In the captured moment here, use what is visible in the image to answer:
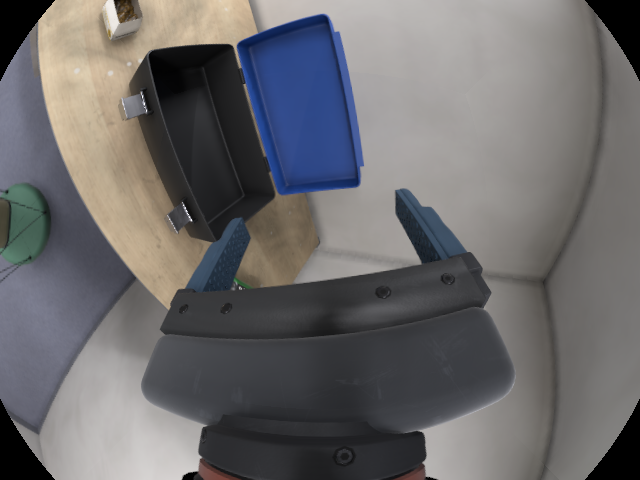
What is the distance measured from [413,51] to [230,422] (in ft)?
2.29

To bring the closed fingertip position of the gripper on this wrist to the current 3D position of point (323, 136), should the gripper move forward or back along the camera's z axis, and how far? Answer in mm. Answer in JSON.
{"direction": "forward", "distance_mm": 315}

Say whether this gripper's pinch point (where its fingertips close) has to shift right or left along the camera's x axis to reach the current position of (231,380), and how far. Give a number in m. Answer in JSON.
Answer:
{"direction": "left", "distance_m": 0.021}

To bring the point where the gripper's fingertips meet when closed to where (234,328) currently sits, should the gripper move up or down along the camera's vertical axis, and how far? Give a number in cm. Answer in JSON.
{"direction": "down", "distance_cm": 4.5}

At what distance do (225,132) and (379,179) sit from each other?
0.51 metres

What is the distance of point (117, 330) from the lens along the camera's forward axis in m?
0.90

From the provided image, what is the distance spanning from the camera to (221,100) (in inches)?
16.05

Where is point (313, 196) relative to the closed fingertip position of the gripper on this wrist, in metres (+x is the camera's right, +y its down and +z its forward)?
(-0.026, -0.163, 0.732)

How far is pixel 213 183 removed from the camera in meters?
0.48

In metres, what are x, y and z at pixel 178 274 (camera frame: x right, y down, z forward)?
(-0.332, 0.081, 0.425)

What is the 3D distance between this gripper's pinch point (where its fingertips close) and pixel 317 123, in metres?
0.39

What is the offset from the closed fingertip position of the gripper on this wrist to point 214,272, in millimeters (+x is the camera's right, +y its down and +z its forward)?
(-57, 36, -44)

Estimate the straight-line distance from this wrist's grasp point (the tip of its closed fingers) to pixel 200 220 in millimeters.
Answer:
311

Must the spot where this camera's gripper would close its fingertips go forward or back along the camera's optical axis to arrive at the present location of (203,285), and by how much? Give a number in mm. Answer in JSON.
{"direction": "back", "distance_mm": 55}

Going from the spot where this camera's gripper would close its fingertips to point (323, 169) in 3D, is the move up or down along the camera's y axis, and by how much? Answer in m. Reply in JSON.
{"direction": "up", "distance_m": 0.158}

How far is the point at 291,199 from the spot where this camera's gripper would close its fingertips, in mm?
663

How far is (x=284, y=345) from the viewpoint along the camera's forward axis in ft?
0.17

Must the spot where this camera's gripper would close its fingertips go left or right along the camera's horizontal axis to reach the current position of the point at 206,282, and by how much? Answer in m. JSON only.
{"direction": "left", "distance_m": 0.057}

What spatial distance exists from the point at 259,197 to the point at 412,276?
53.4cm

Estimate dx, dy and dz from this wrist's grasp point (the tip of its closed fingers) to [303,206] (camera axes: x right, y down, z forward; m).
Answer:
(-0.066, -0.119, 0.719)
